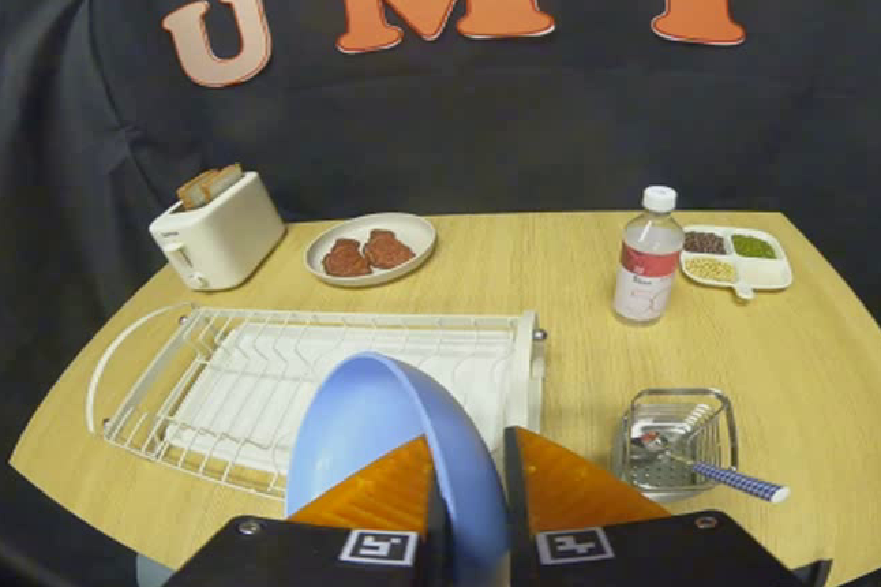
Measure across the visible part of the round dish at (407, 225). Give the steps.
Real size ≈ 19.7 cm
Edges: (307, 266), (435, 234)
Apparent size = √((435 − 307)² + (266 − 234)²) = 132 px
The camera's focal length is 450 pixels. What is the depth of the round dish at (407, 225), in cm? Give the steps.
Distance = focal length × real size ÷ apparent size = 450 × 19.7 ÷ 132 = 67.2 cm
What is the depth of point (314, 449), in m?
0.219
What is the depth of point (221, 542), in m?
0.063
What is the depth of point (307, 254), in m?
0.628
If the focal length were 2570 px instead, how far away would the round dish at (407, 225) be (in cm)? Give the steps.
Distance = focal length × real size ÷ apparent size = 2570 × 19.7 ÷ 132 = 383.6 cm
